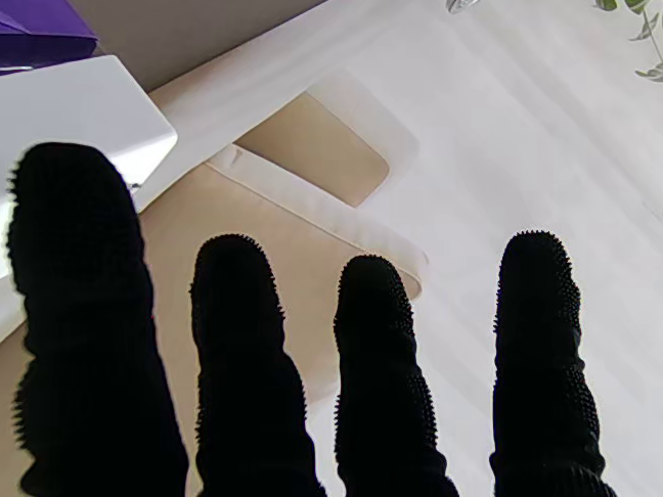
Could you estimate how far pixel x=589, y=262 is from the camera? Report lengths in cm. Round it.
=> It's roughly 60 cm from the lens.
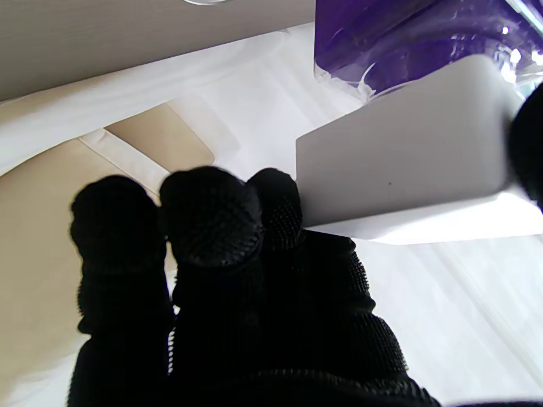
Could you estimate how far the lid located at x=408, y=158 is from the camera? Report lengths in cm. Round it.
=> It's roughly 8 cm from the lens.
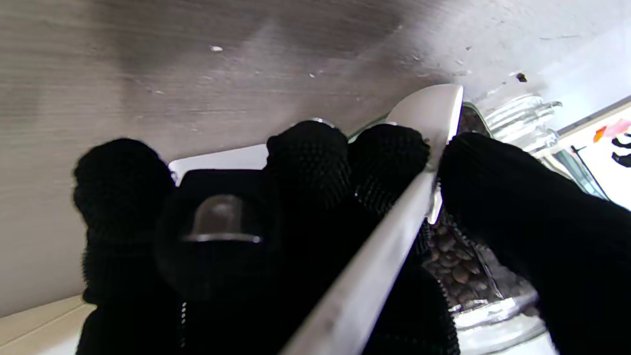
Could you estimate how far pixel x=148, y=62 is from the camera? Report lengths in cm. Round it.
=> It's roughly 9 cm from the lens.
